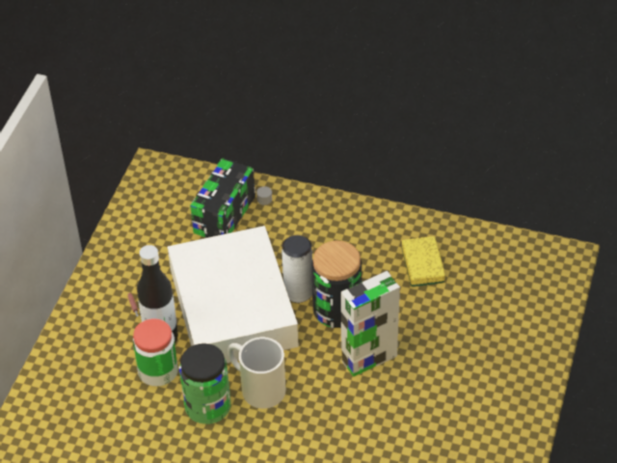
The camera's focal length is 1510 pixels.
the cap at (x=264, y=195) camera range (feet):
9
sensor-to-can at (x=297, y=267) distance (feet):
9
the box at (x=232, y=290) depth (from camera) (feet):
9
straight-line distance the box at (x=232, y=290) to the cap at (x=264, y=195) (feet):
1
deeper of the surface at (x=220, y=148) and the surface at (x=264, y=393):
surface at (x=220, y=148)
